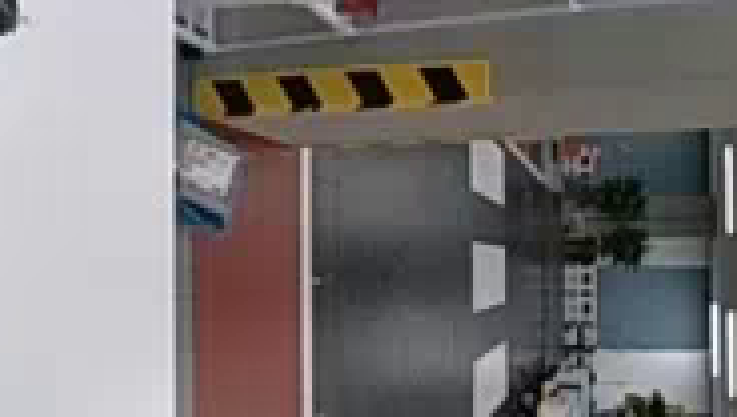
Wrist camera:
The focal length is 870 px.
> When you look at this picture and think about how far things are from the camera, which would you say is nearer, point (402,186) or point (10,274)?
A) point (402,186) B) point (10,274)
B
> Work out which of point (518,262) and point (362,218) is closer to the camera.
A) point (518,262) B) point (362,218)
B
> From where this photo was taken, how far away is point (98,118)?
A) 0.37 m B) 0.52 m C) 1.04 m D) 0.74 m
B
> distance camera point (618,374)
A) 6.93 m B) 10.46 m
B
> So is point (498,346) further from the camera than 3.3 m, would you say?
A) No B) Yes
B
> need distance point (362,218) to point (498,346)
A) 3.04 m B) 6.67 m C) 4.51 m
C
